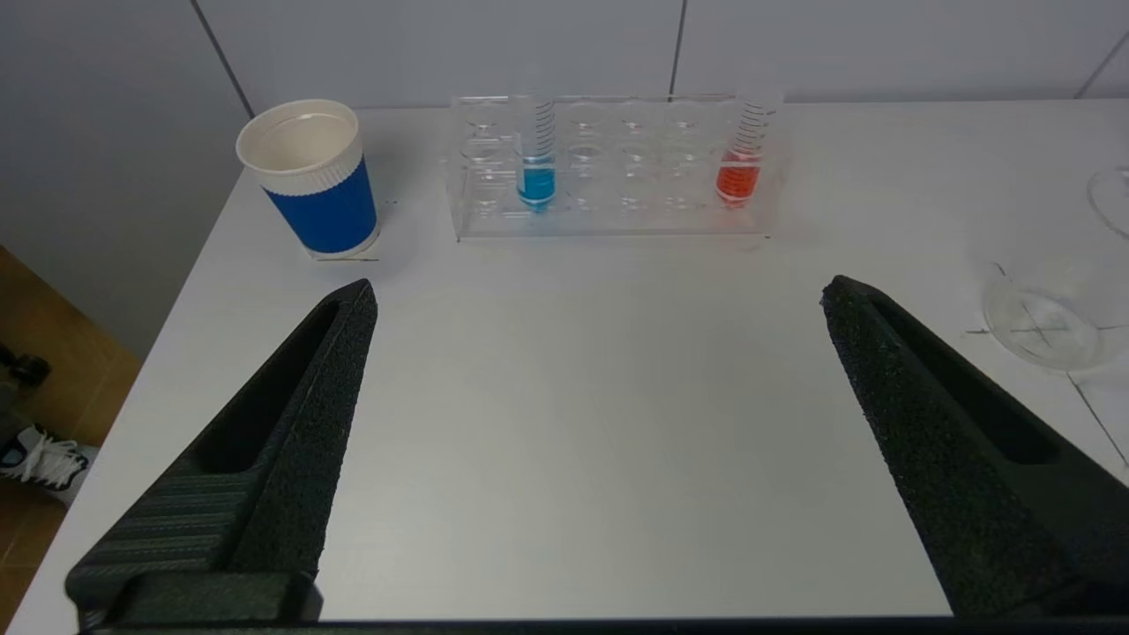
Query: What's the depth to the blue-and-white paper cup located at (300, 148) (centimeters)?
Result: It's 40.9 cm away.
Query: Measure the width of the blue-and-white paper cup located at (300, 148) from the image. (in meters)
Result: 0.067 m or so.
